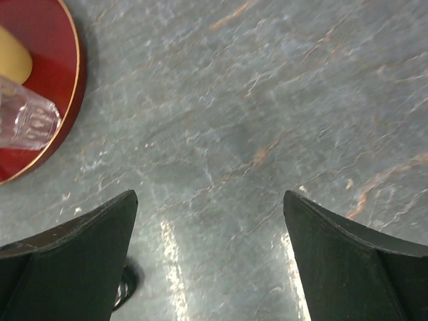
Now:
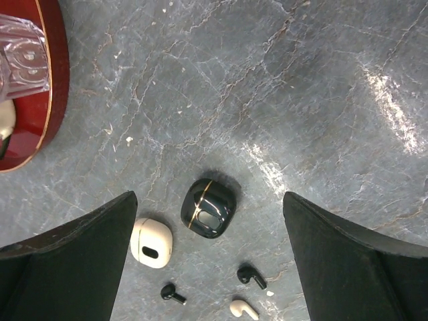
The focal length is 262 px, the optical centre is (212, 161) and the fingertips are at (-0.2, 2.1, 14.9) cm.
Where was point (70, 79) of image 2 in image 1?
[57, 150]
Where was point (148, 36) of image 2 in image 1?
[129, 153]
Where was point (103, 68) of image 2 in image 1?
[87, 155]
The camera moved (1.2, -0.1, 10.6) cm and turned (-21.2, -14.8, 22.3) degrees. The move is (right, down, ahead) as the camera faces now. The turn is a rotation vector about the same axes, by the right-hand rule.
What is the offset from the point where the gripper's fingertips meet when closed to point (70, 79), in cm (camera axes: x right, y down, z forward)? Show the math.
Same point in image 1: (57, 150)
Lens distortion: small
Without the rotation = (57, 150) rotated by (21.2, 14.8, -22.3) degrees = (121, 101)
Parallax in x = 121 - 70 = 51 px
Pixels from centre = 121 - 212 = -91 px
Depth = (focal length * move right - pixels from centre * move ahead) / parallax = (262 * 1.2 - (-91) * 10.6) / 51 = (314.4 - (-964.6)) / 51 = 1279 / 51 = 25.1 cm
Right of the camera ≈ -13.8 cm
Down from the camera ≈ -7.9 cm
From the fingertips = (right, down, depth) - fingertips = (-13.8, -7.9, 25.1) - (-0.2, 2.1, 14.9) = (-13.6, -10.0, 10.2) cm
Is that point where the fingertips would close? no
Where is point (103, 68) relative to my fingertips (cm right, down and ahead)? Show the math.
Same point in image 1: (87, 155)
Lens distortion: small
Without the rotation = (87, 155) rotated by (21.2, 14.8, -22.3) degrees = (146, 95)
Parallax in x = 146 - 103 = 43 px
Pixels from centre = 146 - 212 = -66 px
Depth = (focal length * move right - pixels from centre * move ahead) / parallax = (262 * 1.2 - (-66) * 10.6) / 43 = (314.4 - (-699.6)) / 43 = 1014 / 43 = 23.6 cm
Right of the camera = (x - centre x) * depth / focal length = (103 - 212) * 23.6 / 262 = -9.8 cm
Down from the camera = (y - centre y) * depth / focal length = (68 - 161) * 23.6 / 262 = -8.4 cm
From the fingertips = (right, down, depth) - fingertips = (-9.8, -8.4, 23.6) - (-0.2, 2.1, 14.9) = (-9.6, -10.5, 8.7) cm
Is that point where the fingertips would close? no
